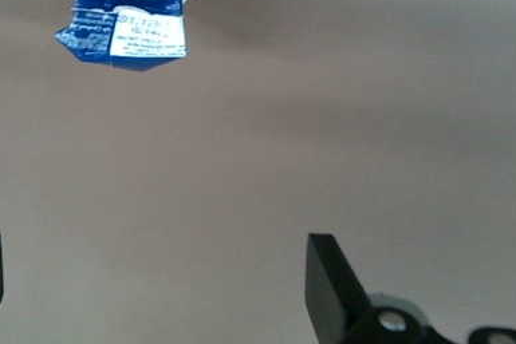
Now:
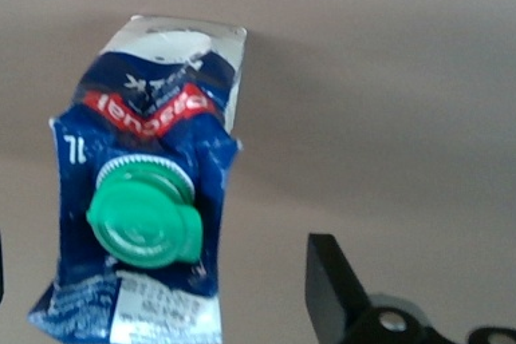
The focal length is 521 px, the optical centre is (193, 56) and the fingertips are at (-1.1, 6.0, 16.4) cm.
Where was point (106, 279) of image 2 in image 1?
[107, 15]
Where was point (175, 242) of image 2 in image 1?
out of view
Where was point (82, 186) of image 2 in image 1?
out of view
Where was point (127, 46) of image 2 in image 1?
out of view
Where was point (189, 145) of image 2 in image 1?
out of view
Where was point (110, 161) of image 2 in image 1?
out of view
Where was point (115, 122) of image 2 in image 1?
out of view
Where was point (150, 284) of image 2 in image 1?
[137, 15]
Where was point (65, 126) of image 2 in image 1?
out of view
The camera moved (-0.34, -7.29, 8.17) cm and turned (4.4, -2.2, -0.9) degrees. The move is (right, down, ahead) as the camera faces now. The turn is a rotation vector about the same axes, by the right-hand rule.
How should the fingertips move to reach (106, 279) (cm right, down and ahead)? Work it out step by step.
In image 1: (107, 15)
Lens distortion: small
With the camera's turn undone = (107, 15) rotated by (-4.4, 2.2, 0.9) degrees = (128, 54)
Shift in y = 54 - 279 = -225 px
Pixels from centre = 54 - 56 = -2 px
Depth = (focal length * move down - pixels from centre * move ahead) / shift = (521 * (-7.29) - (-2) * 8.17) / (-225) = (-3798.09 - (-16.34)) / (-225) = -3781.75 / (-225) = 16.8 cm
Right of the camera = (x - centre x) * depth / focal length = (106 - 193) * 16.8 / 521 = -2.8 cm
Down from the camera = (y - centre y) * depth / focal length = (279 - 56) * 16.8 / 521 = 7.2 cm
Offset = (right, down, depth) - fingertips = (-2.8, 7.2, 16.8) - (-1.1, 6.0, 16.4) = (-1.7, 1.2, 0.4) cm
Is that point where the fingertips would close? maybe
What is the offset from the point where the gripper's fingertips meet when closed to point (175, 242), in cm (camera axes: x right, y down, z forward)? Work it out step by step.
In image 1: out of view, so can't triangulate
Depth by eye ~ 15.0 cm
Right of the camera = (x - centre x) * depth / focal length = (175 - 193) * 15.0 / 521 = -0.5 cm
Down from the camera = (y - centre y) * depth / focal length = (242 - 56) * 15.0 / 521 = 5.4 cm
Offset = (right, down, depth) - fingertips = (-0.5, 5.4, 15.0) - (-1.1, 6.0, 16.4) = (0.6, -0.6, -1.4) cm
Is that point where the fingertips would close? yes
